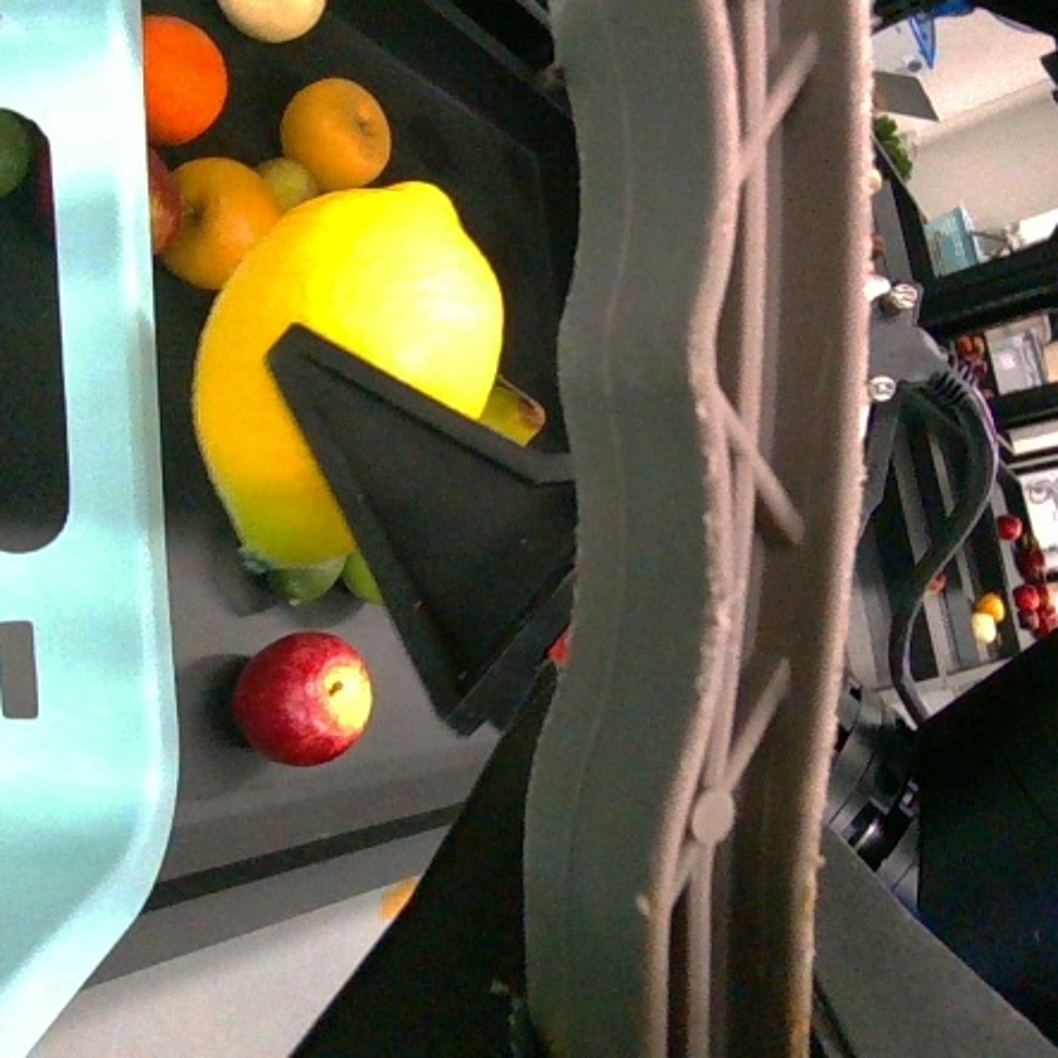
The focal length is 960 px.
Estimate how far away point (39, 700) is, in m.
0.220
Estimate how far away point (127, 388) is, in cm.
21.3
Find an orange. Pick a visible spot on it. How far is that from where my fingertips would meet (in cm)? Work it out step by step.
Where the fingertips would meet: at (607, 697), depth ~ 10.2 cm
Orange: at (337, 132), depth ~ 69.4 cm
Ahead = object depth - fingertip depth = 69.4 - 10.2 = 59.2 cm
Right of the fingertips ~ -14.5 cm
Down from the fingertips ~ -28.7 cm
Straight-line distance = sqrt(ahead**2 + right**2 + down**2) = sqrt(59.2**2 + (-14.5)**2 + (-28.7)**2) = 67.4 cm
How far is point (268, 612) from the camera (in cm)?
60.2
